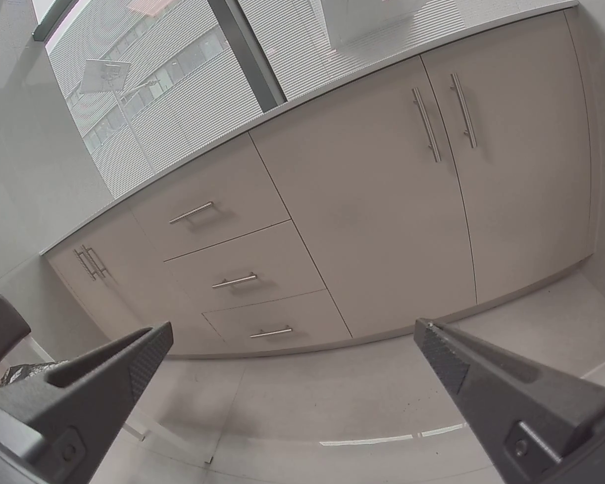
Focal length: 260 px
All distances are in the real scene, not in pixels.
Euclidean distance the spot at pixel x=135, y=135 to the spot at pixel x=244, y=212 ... 97.5 centimetres.
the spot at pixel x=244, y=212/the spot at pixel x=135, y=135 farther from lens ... The spot at pixel x=135, y=135.
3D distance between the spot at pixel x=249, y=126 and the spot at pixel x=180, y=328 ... 79.8 centimetres.
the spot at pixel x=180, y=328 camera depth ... 91.5 centimetres.
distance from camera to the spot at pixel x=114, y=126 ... 106.2 centimetres.
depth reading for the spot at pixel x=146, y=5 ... 69.9 centimetres.
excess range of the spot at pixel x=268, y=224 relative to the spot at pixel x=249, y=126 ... 11.8 centimetres.
